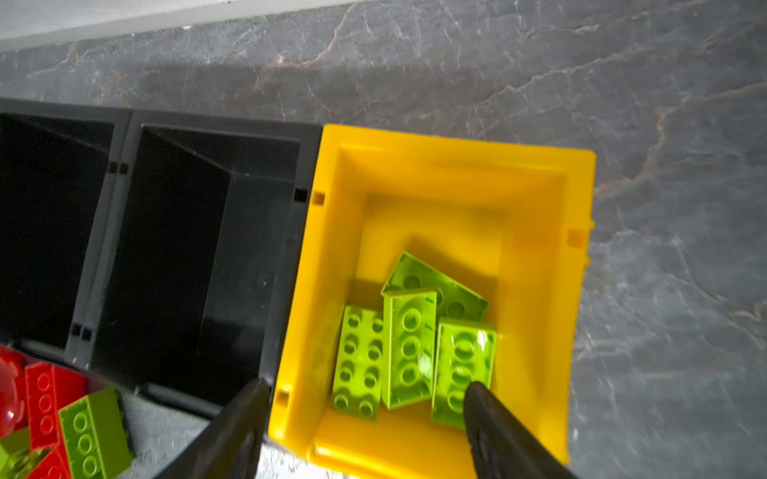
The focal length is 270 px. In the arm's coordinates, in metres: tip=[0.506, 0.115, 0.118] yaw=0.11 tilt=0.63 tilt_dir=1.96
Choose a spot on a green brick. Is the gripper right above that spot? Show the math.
Green brick: at (408, 306)
Going straight down, the gripper lands at: (386, 347)
Offset right in the picture: about 0.013 m
Offset up in the picture: about 0.022 m
Picture right, in the arm's axes = (cos(yaw), sin(yaw)) = (cos(0.11), sin(0.11)) = (0.994, 0.110)
Picture up, in the arm's axes = (-sin(yaw), cos(yaw)) = (-0.110, 0.994)
Move = offset right * picture right + offset up * picture up = 0.013 * (0.994, 0.110) + 0.022 * (-0.110, 0.994) = (0.011, 0.023) m
Target = tip + move = (0.506, 0.115) + (0.011, 0.023) = (0.517, 0.138) m
Length of the move = sqrt(0.011^2 + 0.023^2) = 0.025 m
Lined up (within 0.02 m)? 0.025 >= 0.02, so no
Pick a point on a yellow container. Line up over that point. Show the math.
Yellow container: at (515, 183)
Going straight down, the gripper lands at: (386, 347)
Offset right in the picture: about 0.068 m
Offset up in the picture: about 0.080 m
Picture right, in the arm's axes = (cos(yaw), sin(yaw)) = (cos(0.11), sin(0.11)) = (0.994, 0.110)
Picture up, in the arm's axes = (-sin(yaw), cos(yaw)) = (-0.110, 0.994)
Move = offset right * picture right + offset up * picture up = 0.068 * (0.994, 0.110) + 0.080 * (-0.110, 0.994) = (0.059, 0.087) m
Target = tip + move = (0.506, 0.115) + (0.059, 0.087) = (0.565, 0.202) m
Length of the move = sqrt(0.059^2 + 0.087^2) = 0.105 m
Lined up already (within 0.02 m)? 0.105 >= 0.02, so no
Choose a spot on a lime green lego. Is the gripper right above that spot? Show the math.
Lime green lego: at (100, 454)
Going straight down, the gripper lands at: (386, 347)
Offset right in the picture: about -0.228 m
Offset up in the picture: about -0.089 m
Picture right, in the arm's axes = (cos(yaw), sin(yaw)) = (cos(0.11), sin(0.11)) = (0.994, 0.110)
Picture up, in the arm's axes = (-sin(yaw), cos(yaw)) = (-0.110, 0.994)
Move = offset right * picture right + offset up * picture up = -0.228 * (0.994, 0.110) + (-0.089) * (-0.110, 0.994) = (-0.217, -0.114) m
Target = tip + move = (0.506, 0.115) + (-0.217, -0.114) = (0.289, 0.001) m
Length of the move = sqrt((-0.217)^2 + (-0.114)^2) = 0.245 m
Lined up (within 0.02 m)? 0.245 >= 0.02, so no
